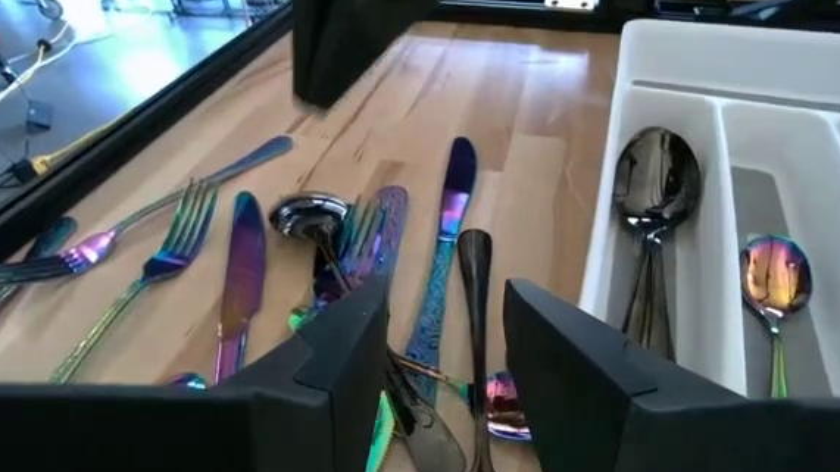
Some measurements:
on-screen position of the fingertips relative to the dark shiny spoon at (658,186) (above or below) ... below
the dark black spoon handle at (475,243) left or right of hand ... right
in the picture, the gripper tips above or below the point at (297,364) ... above
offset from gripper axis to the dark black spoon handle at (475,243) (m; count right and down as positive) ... [0.031, 0.052]
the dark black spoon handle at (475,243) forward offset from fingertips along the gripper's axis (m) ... 0.158
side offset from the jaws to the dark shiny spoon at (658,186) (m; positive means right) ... 0.132
